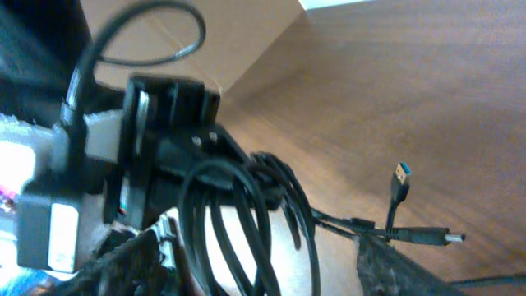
<question>Find the offset of the label at (x=64, y=214) from the fingertip point, expressed in the gripper frame. (in cm) A rough figure will do. Answer in a sentence.</question>
<answer>To land the fingertips on the label at (x=64, y=214), translate the gripper 8 cm left, 0 cm up and 1 cm forward.</answer>
